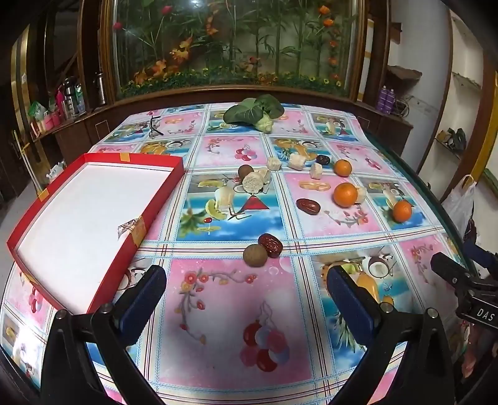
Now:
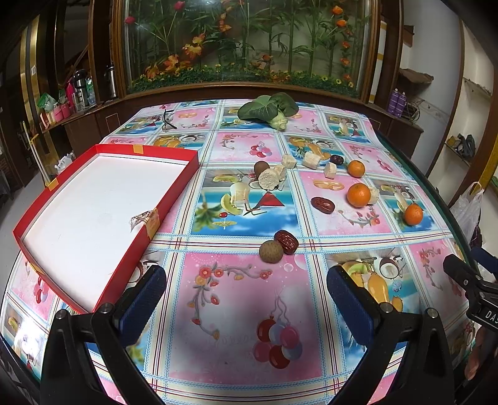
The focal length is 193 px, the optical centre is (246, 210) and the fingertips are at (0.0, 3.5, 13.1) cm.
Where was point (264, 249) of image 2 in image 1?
[247, 253]
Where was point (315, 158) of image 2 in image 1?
[300, 159]
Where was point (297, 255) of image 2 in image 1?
[282, 258]
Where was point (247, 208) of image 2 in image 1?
[231, 213]
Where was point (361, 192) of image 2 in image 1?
[348, 191]
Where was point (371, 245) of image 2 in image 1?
[359, 244]
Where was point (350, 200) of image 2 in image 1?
[336, 200]
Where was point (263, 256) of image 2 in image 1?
[247, 260]
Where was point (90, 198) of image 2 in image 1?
[79, 207]
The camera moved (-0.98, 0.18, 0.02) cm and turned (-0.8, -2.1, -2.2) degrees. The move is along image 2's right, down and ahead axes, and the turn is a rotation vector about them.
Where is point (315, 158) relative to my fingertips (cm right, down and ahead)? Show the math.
Same point in image 1: (300, 159)
Lens distortion: small
Without the rotation = (300, 159) rotated by (0.8, 2.1, 2.2) degrees = (310, 158)
Parallax in x = 310 - 315 = -5 px, too small to triangulate
Depth ~ 27.9 cm
Right of the camera ~ 10.7 cm
Down from the camera ~ -8.2 cm
Offset = (right, down, depth) - fingertips = (10.7, -8.2, 27.9) - (0.0, 3.5, 13.1) = (10.7, -11.7, 14.8) cm
Between the fingers? no
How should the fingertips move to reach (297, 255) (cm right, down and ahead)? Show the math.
Same point in image 1: (282, 258)
Lens distortion: small
Without the rotation = (282, 258) rotated by (0.8, 2.1, 2.2) degrees = (287, 257)
Parallax in x = 287 - 297 = -10 px
Pixels from centre = 287 - 246 = 41 px
Depth = (focal length * move right - pixels from centre * move ahead) / parallax = (193 * (-0.98) - 41 * 0.02) / (-10) = (-189.14 - 0.82) / (-10) = -189.96 / (-10) = 19.0 cm
Right of the camera ~ 5.2 cm
Down from the camera ~ 4.6 cm
Offset = (right, down, depth) - fingertips = (5.2, 4.6, 19.0) - (0.0, 3.5, 13.1) = (5.2, 1.1, 5.9) cm
Between the fingers? no
